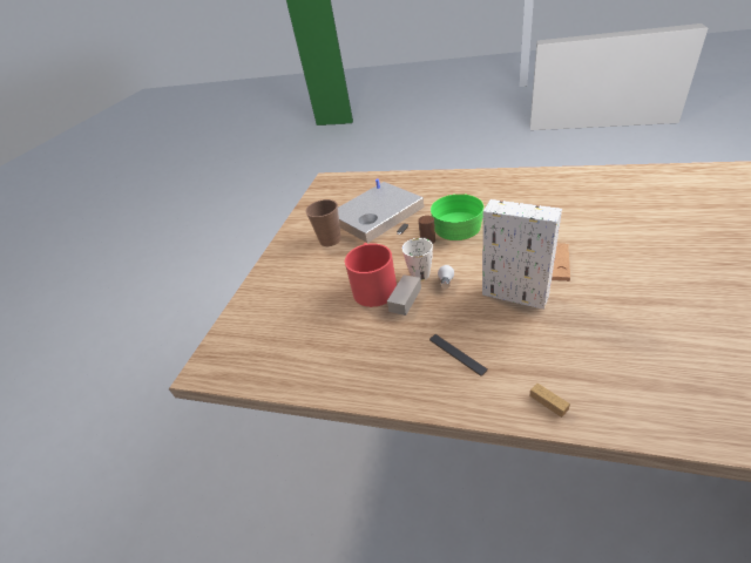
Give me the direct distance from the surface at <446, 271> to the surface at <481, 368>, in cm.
22 cm
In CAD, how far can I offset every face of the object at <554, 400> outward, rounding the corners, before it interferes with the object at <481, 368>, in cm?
7 cm
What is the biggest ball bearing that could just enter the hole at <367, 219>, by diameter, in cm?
5 cm
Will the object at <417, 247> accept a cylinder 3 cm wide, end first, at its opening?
Yes
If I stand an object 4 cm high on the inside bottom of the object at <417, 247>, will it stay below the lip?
Yes
